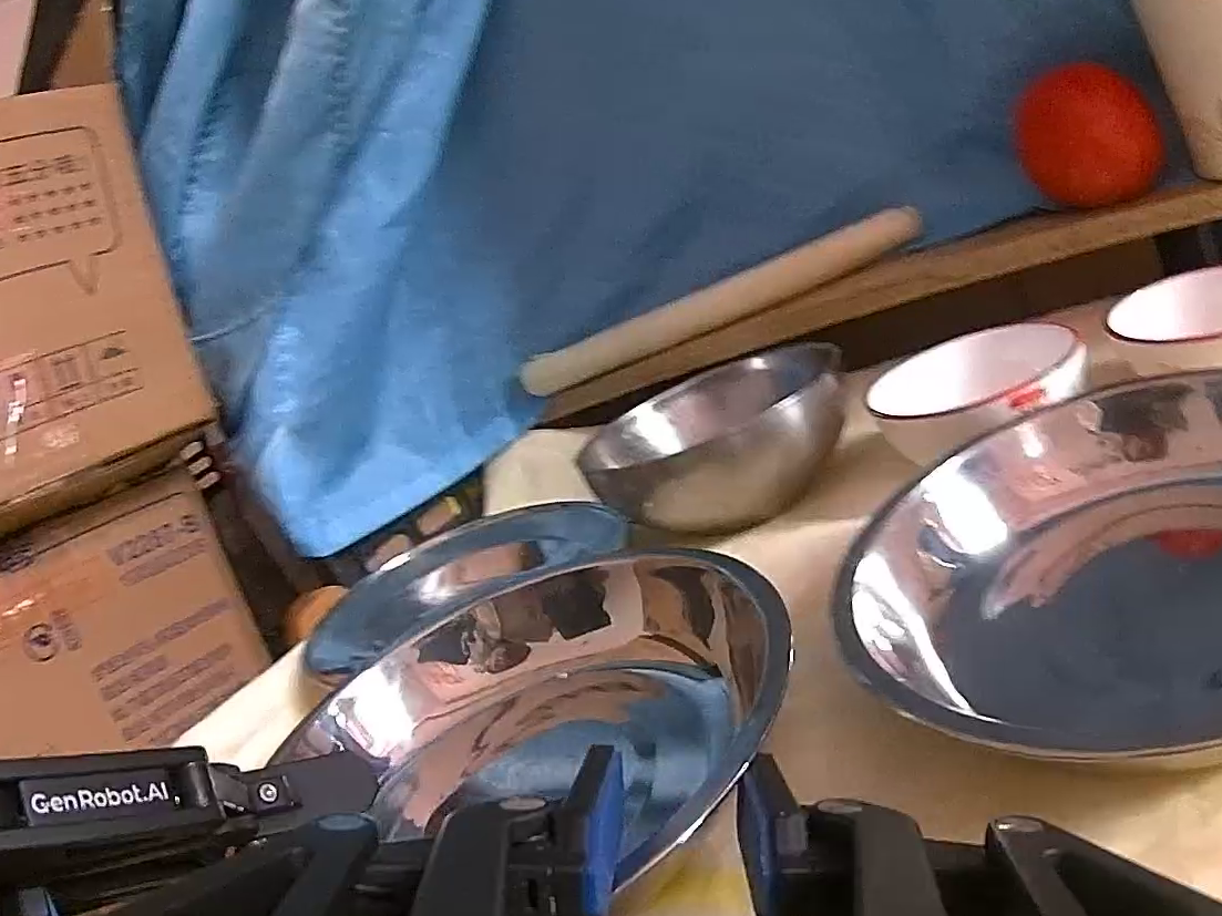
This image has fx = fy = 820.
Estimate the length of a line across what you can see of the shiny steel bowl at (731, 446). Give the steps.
True size ≈ 10.8 cm
Edges: (601, 499), (842, 403)
Size in pixels = √((842 − 601)² + (499 − 403)²) = 259 px
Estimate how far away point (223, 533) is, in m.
0.37
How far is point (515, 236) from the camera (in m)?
0.44
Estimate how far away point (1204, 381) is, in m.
0.19
